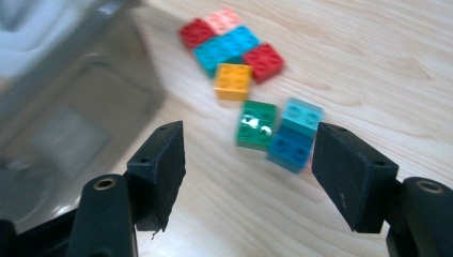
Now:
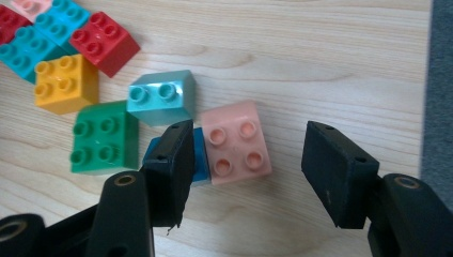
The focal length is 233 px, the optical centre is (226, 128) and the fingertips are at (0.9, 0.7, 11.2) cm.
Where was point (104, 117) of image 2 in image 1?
[263, 112]
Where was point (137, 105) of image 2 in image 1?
[289, 116]
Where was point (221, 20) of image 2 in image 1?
[343, 72]
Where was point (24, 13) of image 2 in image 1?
[215, 28]
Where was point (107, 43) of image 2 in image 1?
[270, 65]
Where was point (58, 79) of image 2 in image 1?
[234, 77]
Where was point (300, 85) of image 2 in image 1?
[391, 132]
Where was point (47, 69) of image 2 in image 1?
[228, 69]
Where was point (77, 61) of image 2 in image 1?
[248, 70]
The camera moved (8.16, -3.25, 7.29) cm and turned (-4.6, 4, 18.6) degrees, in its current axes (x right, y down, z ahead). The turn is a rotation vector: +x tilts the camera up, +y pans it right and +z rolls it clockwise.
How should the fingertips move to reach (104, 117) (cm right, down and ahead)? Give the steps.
In image 1: (263, 112)
Lens distortion: small
With the camera's turn undone = (263, 112) rotated by (4.6, -4, -18.6) degrees = (237, 85)
Disparity in x = 237 - 104 = 133 px
Pixels from centre = 237 - 226 = 11 px
Depth = (focal length * move right - pixels from centre * move ahead) / disparity = (233 * 8.16 - 11 * 7.29) / 133 = (1901.28 - 80.19) / 133 = 1821.09 / 133 = 13.7 cm
Right of the camera = (x - centre x) * depth / focal length = (104 - 226) * 13.7 / 233 = -7.2 cm
Down from the camera = (y - centre y) * depth / focal length = (117 - 128) * 13.7 / 233 = -0.6 cm
From the fingertips = (right, down, depth) - fingertips = (-7.2, -0.6, 13.7) - (0.9, 0.7, 11.2) = (-8.1, -1.3, 2.5) cm
Would closing now pinch that exact spot? no
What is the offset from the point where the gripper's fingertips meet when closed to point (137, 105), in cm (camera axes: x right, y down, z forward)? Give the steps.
In image 1: (289, 116)
Lens distortion: small
With the camera's turn undone = (289, 116) rotated by (4.6, -4, -18.6) degrees = (263, 81)
Disparity in x = 263 - 137 = 126 px
Pixels from centre = 263 - 226 = 37 px
Depth = (focal length * move right - pixels from centre * move ahead) / disparity = (233 * 8.16 - 37 * 7.29) / 126 = (1901.28 - 269.73) / 126 = 1631.55 / 126 = 12.9 cm
Right of the camera = (x - centre x) * depth / focal length = (137 - 226) * 12.9 / 233 = -4.9 cm
Down from the camera = (y - centre y) * depth / focal length = (105 - 128) * 12.9 / 233 = -1.3 cm
From the fingertips = (right, down, depth) - fingertips = (-4.9, -1.3, 12.9) - (0.9, 0.7, 11.2) = (-5.8, -2.0, 1.7) cm
Would closing now pinch that exact spot? no
